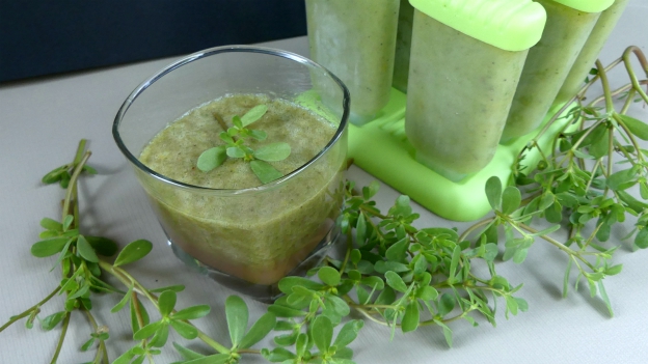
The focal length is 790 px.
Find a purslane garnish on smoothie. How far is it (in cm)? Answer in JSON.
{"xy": [244, 149], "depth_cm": 27.9}
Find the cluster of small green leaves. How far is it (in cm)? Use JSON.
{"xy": [392, 278], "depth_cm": 27.6}
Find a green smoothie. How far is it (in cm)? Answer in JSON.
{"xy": [253, 211], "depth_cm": 26.8}
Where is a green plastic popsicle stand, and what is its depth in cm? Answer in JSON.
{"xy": [422, 180], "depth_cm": 34.3}
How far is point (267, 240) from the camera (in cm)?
27.9
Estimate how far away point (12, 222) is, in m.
0.341
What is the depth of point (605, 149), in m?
0.326
